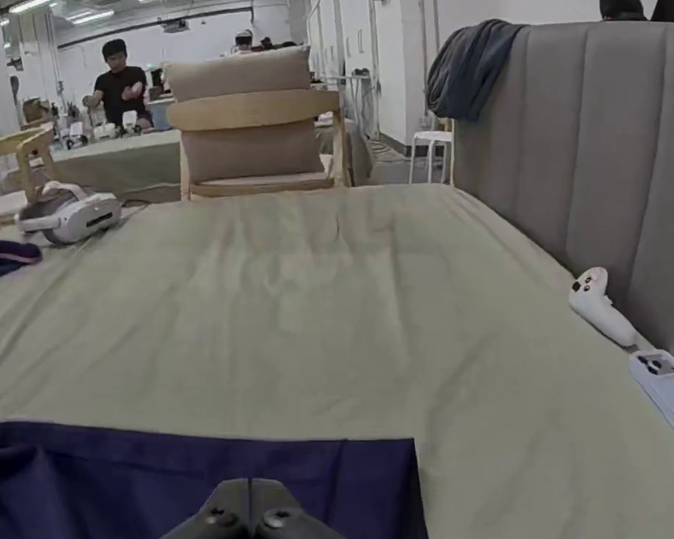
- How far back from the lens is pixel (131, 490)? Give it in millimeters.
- About 252 mm
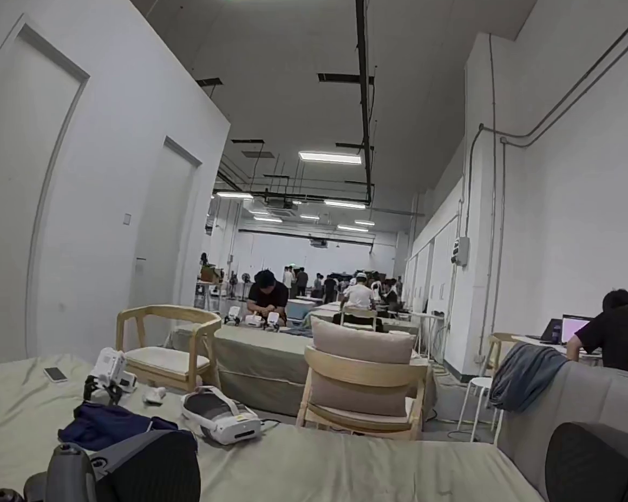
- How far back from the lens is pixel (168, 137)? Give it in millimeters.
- About 3068 mm
